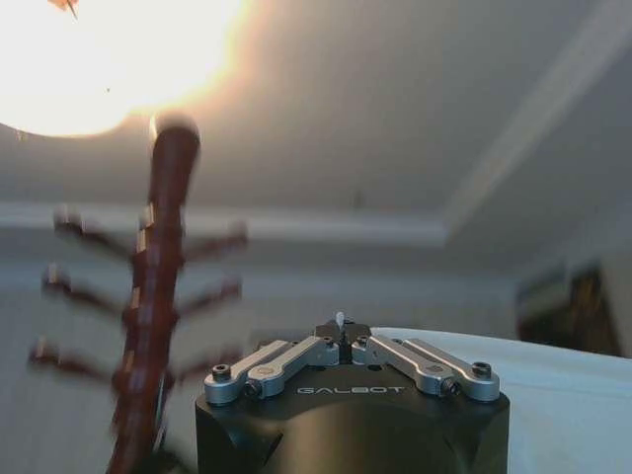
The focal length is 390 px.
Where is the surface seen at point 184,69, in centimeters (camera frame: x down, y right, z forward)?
(-69.1, -53.7, 155.0)

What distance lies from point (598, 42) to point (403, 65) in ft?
2.342

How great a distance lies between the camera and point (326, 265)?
11.667ft

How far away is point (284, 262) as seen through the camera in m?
3.473

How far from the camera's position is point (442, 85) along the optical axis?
1.716 m

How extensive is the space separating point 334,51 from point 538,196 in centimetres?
160.3

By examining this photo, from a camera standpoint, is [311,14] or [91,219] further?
[91,219]

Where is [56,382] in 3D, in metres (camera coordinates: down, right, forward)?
(1.171, -2.176, 3.210)

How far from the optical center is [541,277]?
3427 mm

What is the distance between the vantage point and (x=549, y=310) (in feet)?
10.878

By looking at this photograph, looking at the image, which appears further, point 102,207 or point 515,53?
point 102,207

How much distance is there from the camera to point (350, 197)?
2.638m

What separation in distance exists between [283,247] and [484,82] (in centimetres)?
191.7

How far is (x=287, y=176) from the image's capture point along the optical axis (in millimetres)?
2403

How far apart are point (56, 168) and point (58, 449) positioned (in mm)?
2350

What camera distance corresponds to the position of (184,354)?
3.472 meters

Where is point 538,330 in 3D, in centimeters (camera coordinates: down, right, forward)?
(79.5, 198.6, 348.5)

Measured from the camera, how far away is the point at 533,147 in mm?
1924

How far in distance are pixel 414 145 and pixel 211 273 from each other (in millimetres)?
2393

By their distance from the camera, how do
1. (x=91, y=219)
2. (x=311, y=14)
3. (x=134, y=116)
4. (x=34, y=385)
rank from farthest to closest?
(x=34, y=385)
(x=91, y=219)
(x=134, y=116)
(x=311, y=14)

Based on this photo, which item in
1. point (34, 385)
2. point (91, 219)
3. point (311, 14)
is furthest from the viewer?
point (34, 385)

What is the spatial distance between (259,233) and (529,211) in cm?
186.7

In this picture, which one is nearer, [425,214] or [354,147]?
[354,147]
